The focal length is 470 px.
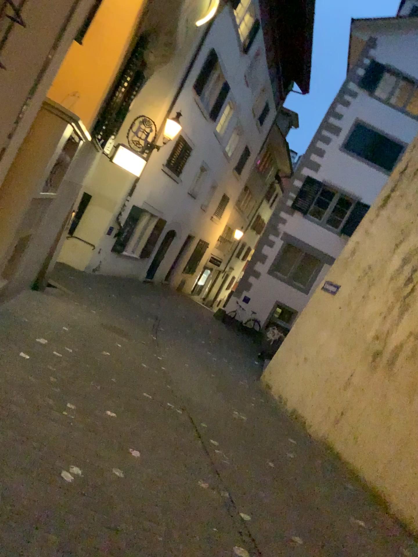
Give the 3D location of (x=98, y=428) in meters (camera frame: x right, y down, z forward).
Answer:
(-0.85, 1.20, 3.57)

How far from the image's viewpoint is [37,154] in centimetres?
433

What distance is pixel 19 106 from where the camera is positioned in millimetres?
2562

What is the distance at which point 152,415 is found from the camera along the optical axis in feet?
15.1

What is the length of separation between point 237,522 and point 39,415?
1.56 m

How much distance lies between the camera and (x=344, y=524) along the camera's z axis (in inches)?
161

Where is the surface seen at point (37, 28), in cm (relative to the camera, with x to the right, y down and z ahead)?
(-88, -125, 238)

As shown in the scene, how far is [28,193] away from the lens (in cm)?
453

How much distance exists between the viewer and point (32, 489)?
232 cm

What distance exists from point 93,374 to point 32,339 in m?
0.75

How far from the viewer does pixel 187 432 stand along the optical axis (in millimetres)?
4664

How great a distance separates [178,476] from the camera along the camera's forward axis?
347 cm

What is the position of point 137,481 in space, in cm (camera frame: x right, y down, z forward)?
(-47, 136, 305)

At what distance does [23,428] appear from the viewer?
2924 millimetres
